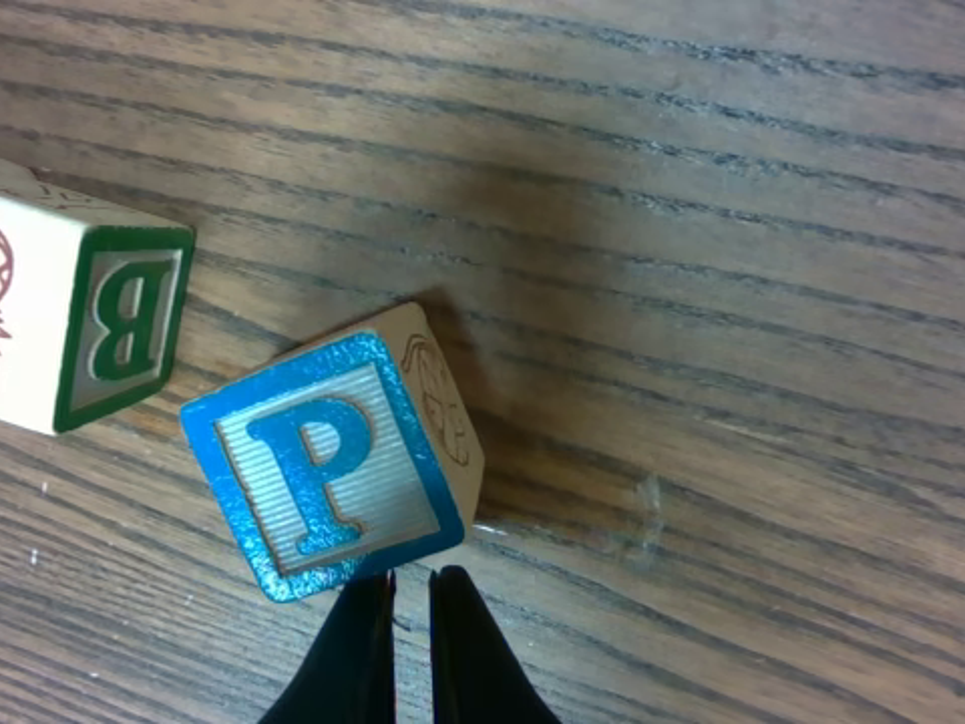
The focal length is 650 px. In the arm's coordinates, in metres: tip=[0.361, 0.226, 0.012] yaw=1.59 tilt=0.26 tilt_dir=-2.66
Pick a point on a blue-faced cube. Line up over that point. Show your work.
Blue-faced cube: pixel (332, 441)
Where the gripper would land: (445, 536)
Offset right in the image ~ -0.010 m
Offset up in the image ~ 0.027 m
Image right, in the arm's axes = (cos(yaw), sin(yaw)) = (cos(1.59), sin(1.59)) = (-0.019, 1.000)
Image up, in the arm's axes = (-sin(yaw), cos(yaw)) = (-1.000, -0.019)
Move = offset right * image right + offset up * image up = -0.010 * (-0.019, 1.000) + 0.027 * (-1.000, -0.019) = (-0.027, -0.011) m
Goal = tip + move = (0.361, 0.226) + (-0.027, -0.011) = (0.334, 0.215) m
Length of the move = sqrt((-0.027)**2 + (-0.011)**2) = 0.029 m
Lined up before moving (within 0.02 m)? 0.029 >= 0.02, so no
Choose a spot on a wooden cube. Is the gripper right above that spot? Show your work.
Wooden cube: pixel (25, 278)
Where the gripper would land: (445, 536)
Offset right in the image ~ -0.051 m
Offset up in the image ~ 0.046 m
Image right, in the arm's axes = (cos(yaw), sin(yaw)) = (cos(1.59), sin(1.59)) = (-0.019, 1.000)
Image up, in the arm's axes = (-sin(yaw), cos(yaw)) = (-1.000, -0.019)
Move = offset right * image right + offset up * image up = -0.051 * (-0.019, 1.000) + 0.046 * (-1.000, -0.019) = (-0.045, -0.052) m
Goal = tip + move = (0.361, 0.226) + (-0.045, -0.052) = (0.316, 0.174) m
Length of the move = sqrt((-0.045)**2 + (-0.052)**2) = 0.069 m
Lined up (within 0.02 m)? 0.069 >= 0.02, so no
